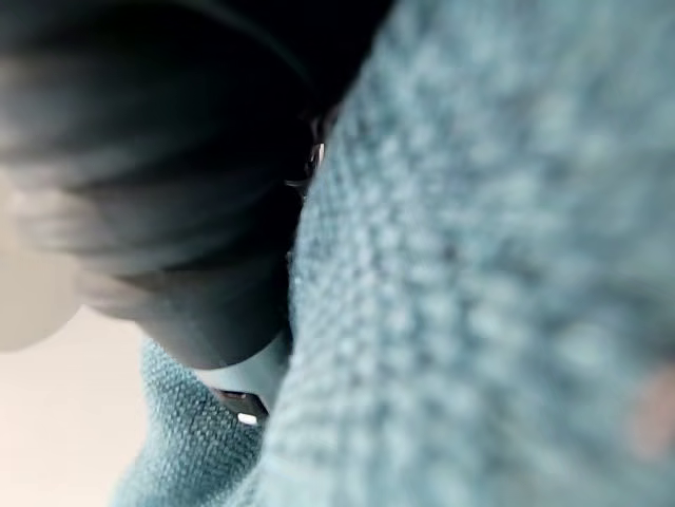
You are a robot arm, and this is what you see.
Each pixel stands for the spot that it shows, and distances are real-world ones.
Please compute the straight-line distance between pixel (162, 300) and pixel (552, 248). It's about 7.7 centimetres.
Could you tell me how far apart pixel (227, 279) and pixel (437, 47) really are? The distance is about 6.5 centimetres.
Work out how far pixel (110, 186) is from pixel (301, 297). Best guess: 3.8 centimetres.
What's the distance from my viewpoint to pixel (552, 248)? Around 5.3 centimetres.
Distance of pixel (110, 186) from the lens? The depth is 5.3 centimetres.
Farther one, pixel (25, 87) or pixel (437, 47)? Pixel (437, 47) is further.
Quick one: depth of pixel (162, 300)? Approximately 7.0 centimetres.
